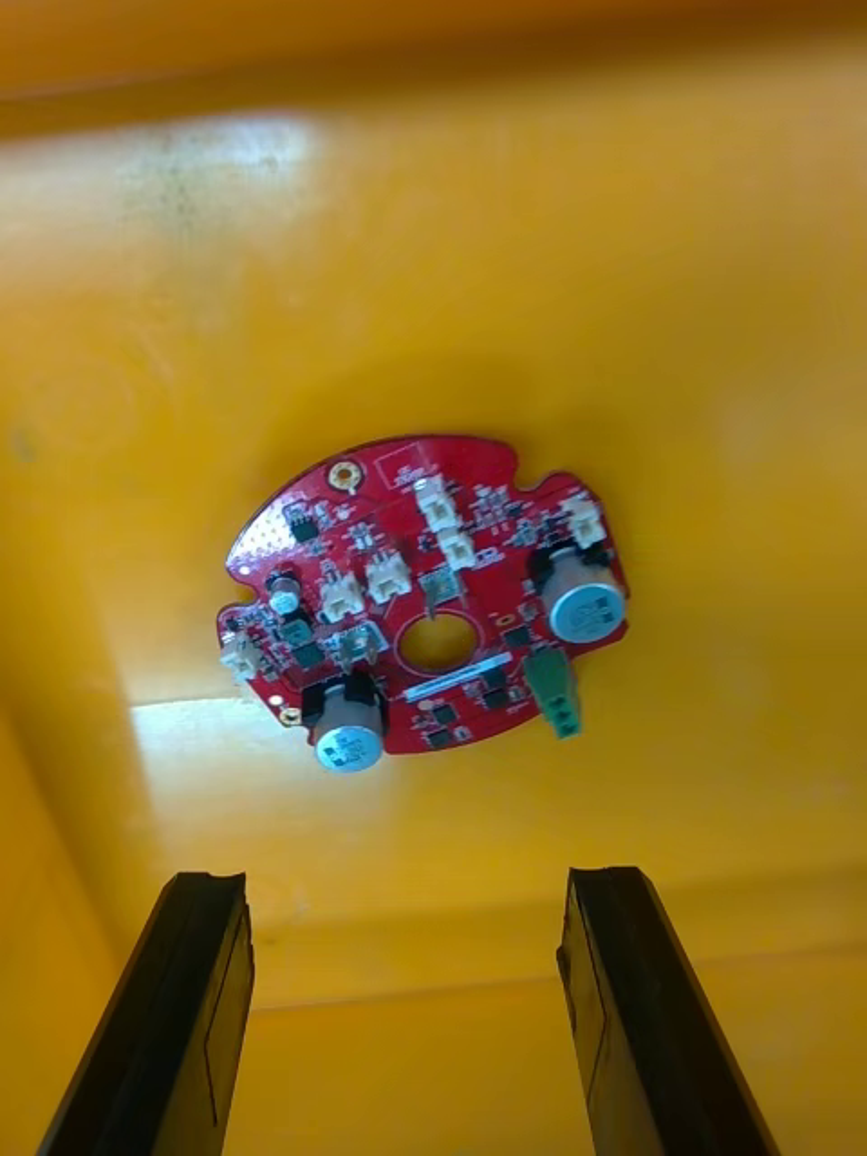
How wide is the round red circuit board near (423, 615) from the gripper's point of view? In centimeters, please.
9.3

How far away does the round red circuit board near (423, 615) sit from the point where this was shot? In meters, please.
0.164

